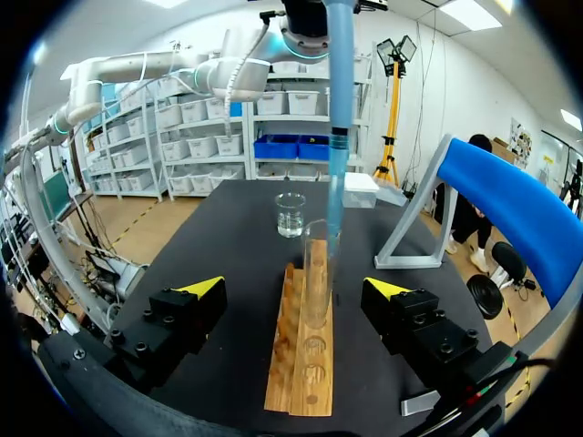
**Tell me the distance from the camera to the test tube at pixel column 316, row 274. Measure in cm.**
12.8 cm

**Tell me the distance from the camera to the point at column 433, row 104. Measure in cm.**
174.3 cm

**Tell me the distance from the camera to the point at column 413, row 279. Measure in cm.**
31.2 cm

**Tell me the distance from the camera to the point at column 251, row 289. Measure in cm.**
30.7 cm

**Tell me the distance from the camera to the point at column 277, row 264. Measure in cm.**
36.1 cm

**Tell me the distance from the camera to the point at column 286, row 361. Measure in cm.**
18.7 cm

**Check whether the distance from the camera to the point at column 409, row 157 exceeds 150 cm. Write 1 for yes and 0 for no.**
1

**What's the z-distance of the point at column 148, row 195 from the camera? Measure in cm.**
215.2 cm

